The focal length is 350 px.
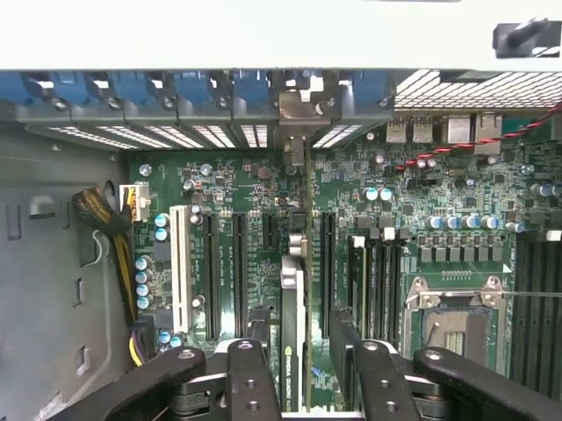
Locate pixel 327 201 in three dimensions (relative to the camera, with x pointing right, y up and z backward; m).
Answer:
(0.033, 0.009, -0.241)

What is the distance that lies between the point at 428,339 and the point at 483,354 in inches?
1.72

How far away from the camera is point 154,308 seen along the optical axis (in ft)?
0.794

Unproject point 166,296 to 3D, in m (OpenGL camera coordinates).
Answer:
(-0.080, -0.058, -0.243)

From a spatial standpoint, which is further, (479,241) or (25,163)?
(479,241)

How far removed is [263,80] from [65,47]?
58 millimetres

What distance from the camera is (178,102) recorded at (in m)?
0.127

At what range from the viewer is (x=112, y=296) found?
222mm

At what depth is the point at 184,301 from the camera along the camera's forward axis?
9.11 inches

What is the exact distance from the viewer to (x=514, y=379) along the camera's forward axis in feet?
0.836

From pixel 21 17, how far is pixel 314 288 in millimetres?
208

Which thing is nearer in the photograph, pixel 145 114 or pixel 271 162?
pixel 145 114

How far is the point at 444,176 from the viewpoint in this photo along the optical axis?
0.243 metres

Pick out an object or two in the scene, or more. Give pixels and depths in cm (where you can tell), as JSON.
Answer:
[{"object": "gpu", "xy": [295, 338]}, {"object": "CPU socket", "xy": [452, 319], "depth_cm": 24.9}, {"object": "green motherboard", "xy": [421, 203], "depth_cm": 24.4}]

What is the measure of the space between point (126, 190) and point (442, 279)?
0.732 feet

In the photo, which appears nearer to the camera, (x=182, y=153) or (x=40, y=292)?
(x=40, y=292)

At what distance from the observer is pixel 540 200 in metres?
0.247

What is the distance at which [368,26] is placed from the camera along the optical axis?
89 millimetres
